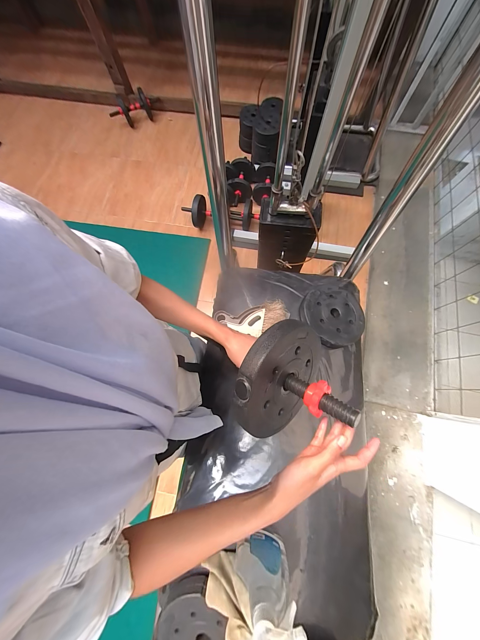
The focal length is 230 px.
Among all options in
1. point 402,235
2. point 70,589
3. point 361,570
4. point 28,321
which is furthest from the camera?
point 402,235

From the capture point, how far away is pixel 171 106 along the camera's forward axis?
1.611 metres

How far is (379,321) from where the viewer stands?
1.235 meters

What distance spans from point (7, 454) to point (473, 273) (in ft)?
8.006

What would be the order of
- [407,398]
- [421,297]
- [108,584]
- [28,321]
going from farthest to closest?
1. [421,297]
2. [407,398]
3. [108,584]
4. [28,321]

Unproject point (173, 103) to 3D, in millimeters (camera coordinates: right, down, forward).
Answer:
(-473, -1570, 1606)

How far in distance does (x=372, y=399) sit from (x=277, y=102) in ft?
6.095

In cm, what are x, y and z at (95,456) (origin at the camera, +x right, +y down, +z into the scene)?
(-10.5, 9.8, 17.0)

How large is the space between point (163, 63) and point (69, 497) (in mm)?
2609

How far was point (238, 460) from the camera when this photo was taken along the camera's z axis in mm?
551

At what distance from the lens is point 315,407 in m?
0.299

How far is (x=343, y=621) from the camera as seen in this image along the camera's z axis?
1.509ft

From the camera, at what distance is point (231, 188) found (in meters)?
1.359

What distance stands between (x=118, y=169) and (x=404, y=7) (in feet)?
6.033

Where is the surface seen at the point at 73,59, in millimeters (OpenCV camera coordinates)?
(-1225, -1927, 1649)

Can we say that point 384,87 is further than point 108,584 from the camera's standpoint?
Yes

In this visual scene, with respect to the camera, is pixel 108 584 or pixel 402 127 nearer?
pixel 108 584

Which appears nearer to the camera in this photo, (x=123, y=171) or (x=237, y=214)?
(x=237, y=214)

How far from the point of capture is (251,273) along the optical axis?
2.371ft

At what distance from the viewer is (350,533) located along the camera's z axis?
19.71 inches

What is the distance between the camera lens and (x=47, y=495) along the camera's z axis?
0.457ft

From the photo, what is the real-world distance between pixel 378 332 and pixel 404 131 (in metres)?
1.550

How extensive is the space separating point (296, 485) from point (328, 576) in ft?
1.395
